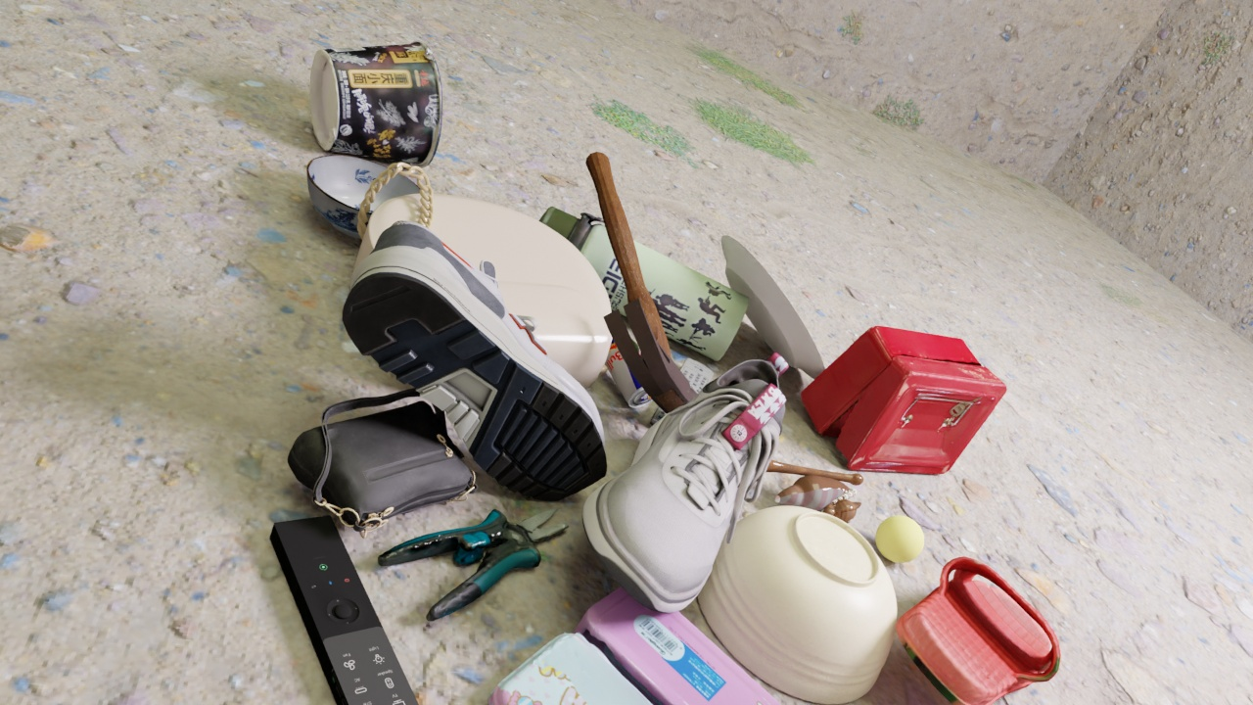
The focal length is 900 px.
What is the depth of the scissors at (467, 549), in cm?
57.1
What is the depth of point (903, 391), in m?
0.86
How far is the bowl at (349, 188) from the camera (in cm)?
85.4
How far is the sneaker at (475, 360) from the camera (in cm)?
61.8
